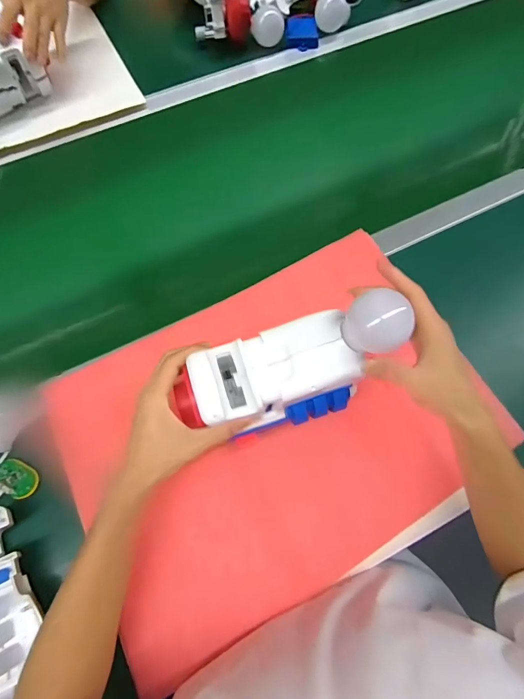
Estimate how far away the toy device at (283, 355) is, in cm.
37.6
